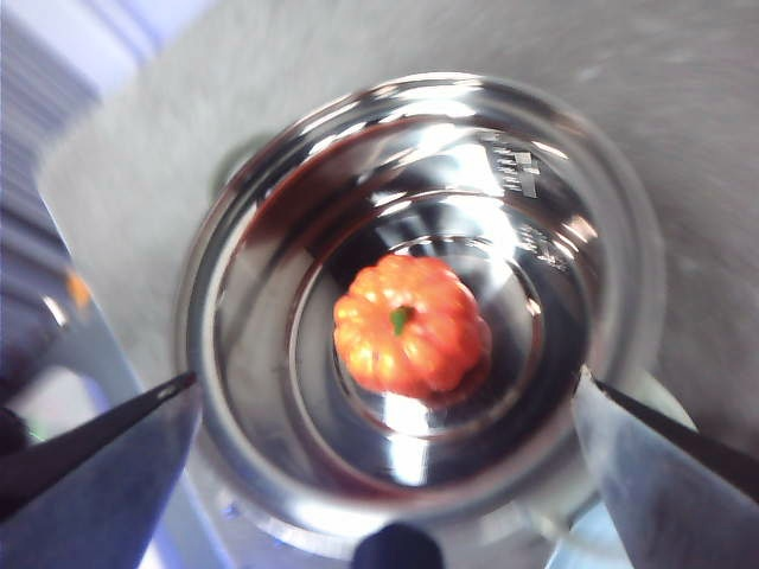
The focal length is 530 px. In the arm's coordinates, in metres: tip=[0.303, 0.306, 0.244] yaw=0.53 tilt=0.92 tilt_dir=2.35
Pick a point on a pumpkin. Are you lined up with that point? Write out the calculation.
Pumpkin: pixel (412, 326)
Where the gripper would land, going straight down: (498, 503)
Offset right in the image ≈ -0.023 m
Offset up in the image ≈ 0.070 m
Image right, in the arm's axes = (cos(yaw), sin(yaw)) = (cos(0.53), sin(0.53)) = (0.863, 0.506)
Image up, in the arm's axes = (-sin(yaw), cos(yaw)) = (-0.506, 0.863)
Move = offset right × image right + offset up × image up = -0.023 × (0.863, 0.506) + 0.070 × (-0.506, 0.863) = (-0.055, 0.049) m
Goal = tip + move = (0.303, 0.306) + (-0.055, 0.049) = (0.248, 0.355) m
Length of the move = √((-0.055)² + 0.049²) = 0.074 m
Lined up (within 0.02 m)? 0.074 ≥ 0.02, so no
